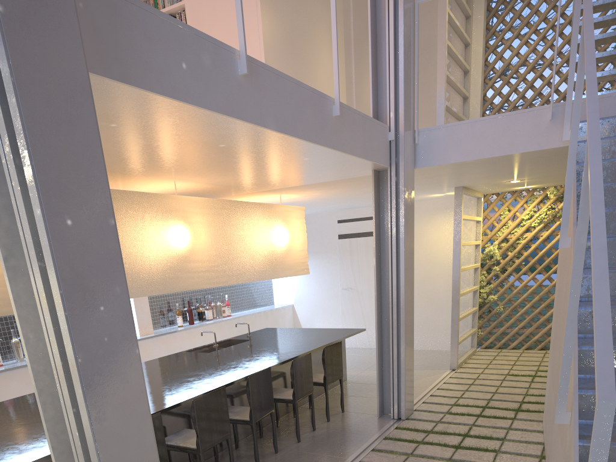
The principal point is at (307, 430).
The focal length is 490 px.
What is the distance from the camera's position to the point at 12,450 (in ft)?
4.93

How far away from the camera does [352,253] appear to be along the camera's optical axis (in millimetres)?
4480

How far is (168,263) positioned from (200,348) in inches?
35.7

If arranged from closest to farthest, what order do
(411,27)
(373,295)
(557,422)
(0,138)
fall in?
1. (0,138)
2. (557,422)
3. (411,27)
4. (373,295)

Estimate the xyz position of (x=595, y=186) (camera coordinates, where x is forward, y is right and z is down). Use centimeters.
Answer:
(91, 53, -45)

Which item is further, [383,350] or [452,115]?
[452,115]

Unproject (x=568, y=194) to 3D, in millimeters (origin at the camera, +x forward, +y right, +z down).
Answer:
(1538, 810, -731)

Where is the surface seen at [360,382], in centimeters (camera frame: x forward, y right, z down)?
(350, 37, -34)

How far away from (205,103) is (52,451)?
0.92 meters

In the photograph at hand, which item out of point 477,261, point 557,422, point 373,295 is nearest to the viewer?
point 557,422

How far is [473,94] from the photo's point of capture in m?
3.65

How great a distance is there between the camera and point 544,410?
2444 mm

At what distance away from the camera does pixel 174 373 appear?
242 centimetres

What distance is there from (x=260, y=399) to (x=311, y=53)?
87.1 inches

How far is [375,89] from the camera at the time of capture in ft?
7.36

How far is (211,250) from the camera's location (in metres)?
2.47

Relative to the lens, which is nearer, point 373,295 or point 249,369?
point 249,369

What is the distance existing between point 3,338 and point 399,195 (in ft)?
7.35

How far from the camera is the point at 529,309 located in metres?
6.58

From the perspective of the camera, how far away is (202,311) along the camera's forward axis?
3962 millimetres

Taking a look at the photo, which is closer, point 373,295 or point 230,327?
point 230,327

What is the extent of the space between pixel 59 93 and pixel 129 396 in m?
0.53

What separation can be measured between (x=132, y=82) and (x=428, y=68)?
11.8 ft
